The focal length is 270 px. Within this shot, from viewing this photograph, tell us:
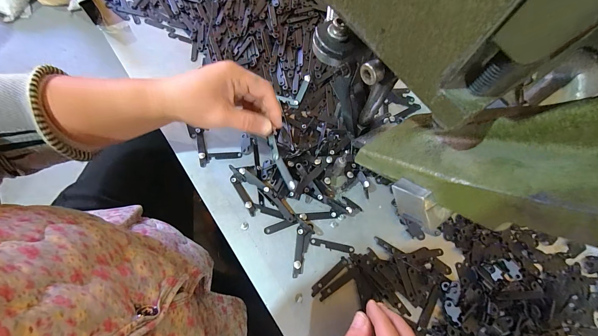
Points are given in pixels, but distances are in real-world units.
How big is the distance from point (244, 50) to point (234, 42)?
0.02 meters

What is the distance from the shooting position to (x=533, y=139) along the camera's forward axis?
104 mm

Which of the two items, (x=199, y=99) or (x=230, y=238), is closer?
(x=199, y=99)

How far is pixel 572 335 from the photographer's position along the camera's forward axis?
299 millimetres

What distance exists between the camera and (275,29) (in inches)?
16.34

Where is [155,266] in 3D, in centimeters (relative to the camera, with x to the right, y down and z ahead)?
(-14.4, 9.9, 27.0)

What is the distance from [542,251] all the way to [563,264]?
2.5 centimetres

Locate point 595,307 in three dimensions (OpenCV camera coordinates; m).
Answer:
(0.343, 0.161, 0.312)

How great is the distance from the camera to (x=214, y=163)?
0.34m

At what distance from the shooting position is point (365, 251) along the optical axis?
0.32m

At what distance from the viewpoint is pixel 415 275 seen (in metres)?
0.31

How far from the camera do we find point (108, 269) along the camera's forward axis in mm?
239

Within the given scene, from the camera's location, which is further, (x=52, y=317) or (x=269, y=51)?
(x=269, y=51)

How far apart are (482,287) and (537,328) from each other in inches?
2.66

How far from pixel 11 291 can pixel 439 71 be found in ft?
0.85

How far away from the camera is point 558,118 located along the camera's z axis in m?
0.09

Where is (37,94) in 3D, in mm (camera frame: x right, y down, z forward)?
(-244, -69, 252)

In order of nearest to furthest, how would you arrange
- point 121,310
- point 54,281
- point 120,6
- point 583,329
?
point 54,281
point 121,310
point 583,329
point 120,6

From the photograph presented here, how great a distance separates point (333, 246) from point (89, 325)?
227 mm

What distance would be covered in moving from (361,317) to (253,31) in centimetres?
40.6

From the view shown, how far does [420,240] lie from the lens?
324mm

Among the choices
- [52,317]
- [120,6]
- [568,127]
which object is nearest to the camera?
[568,127]

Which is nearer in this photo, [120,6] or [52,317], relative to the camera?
[52,317]
